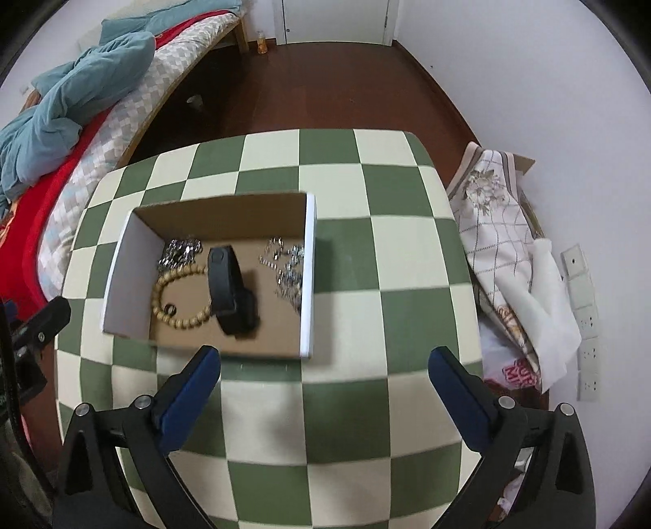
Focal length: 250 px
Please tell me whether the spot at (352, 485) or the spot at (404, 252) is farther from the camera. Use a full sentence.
Depth comparison of the spot at (352, 485) and the spot at (404, 252): the farther is the spot at (404, 252).

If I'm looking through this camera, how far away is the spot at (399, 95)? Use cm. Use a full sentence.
The depth of the spot at (399, 95) is 106.6 cm.

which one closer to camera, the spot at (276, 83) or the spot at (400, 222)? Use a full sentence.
Measured from the camera, the closer of the spot at (276, 83) and the spot at (400, 222) is the spot at (400, 222).

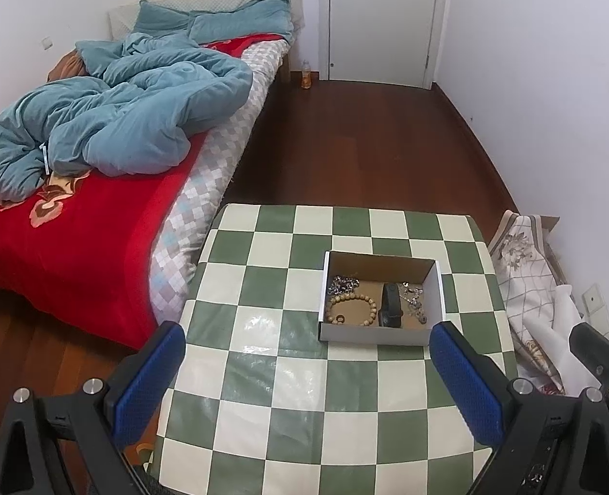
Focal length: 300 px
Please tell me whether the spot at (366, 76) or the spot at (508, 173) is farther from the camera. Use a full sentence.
Depth comparison of the spot at (366, 76) and the spot at (508, 173): the farther is the spot at (366, 76).

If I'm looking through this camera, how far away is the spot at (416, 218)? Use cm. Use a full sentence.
The depth of the spot at (416, 218) is 59.3 cm.

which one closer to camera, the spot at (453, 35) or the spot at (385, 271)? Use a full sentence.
Measured from the camera, the closer of the spot at (453, 35) and the spot at (385, 271) is the spot at (385, 271).

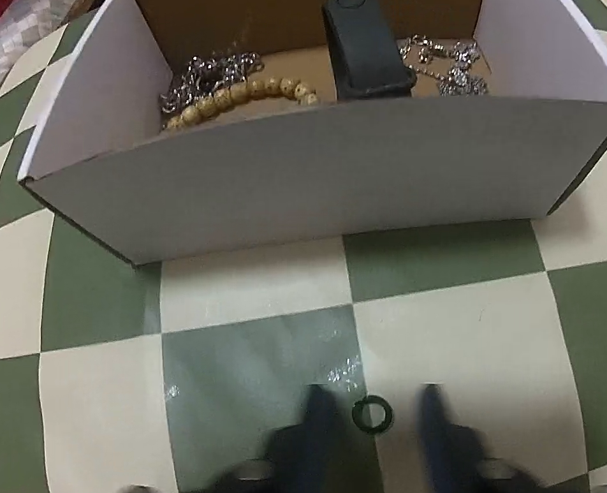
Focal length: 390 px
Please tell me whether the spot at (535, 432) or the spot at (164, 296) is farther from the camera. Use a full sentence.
Depth comparison of the spot at (535, 432) and the spot at (164, 296): the farther is the spot at (164, 296).

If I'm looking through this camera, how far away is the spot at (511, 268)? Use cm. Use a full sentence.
The depth of the spot at (511, 268) is 13.1 cm.

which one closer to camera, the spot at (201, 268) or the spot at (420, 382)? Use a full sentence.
Measured from the camera, the closer of the spot at (201, 268) and the spot at (420, 382) is the spot at (420, 382).

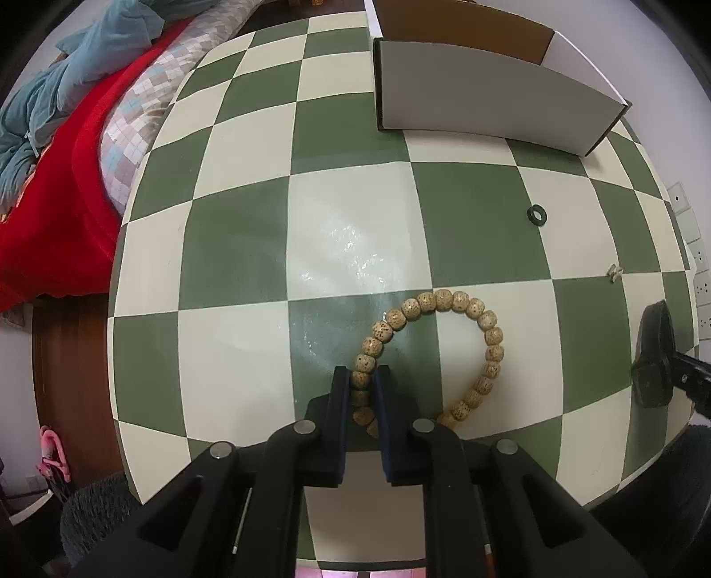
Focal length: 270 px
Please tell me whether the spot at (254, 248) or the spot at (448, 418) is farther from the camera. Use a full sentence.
Depth comparison of the spot at (254, 248) and the spot at (448, 418): the farther is the spot at (254, 248).

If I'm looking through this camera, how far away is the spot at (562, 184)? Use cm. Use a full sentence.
The depth of the spot at (562, 184) is 14.1 cm.

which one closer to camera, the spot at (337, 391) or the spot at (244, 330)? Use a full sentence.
Measured from the camera, the closer of the spot at (337, 391) and the spot at (244, 330) is the spot at (337, 391).

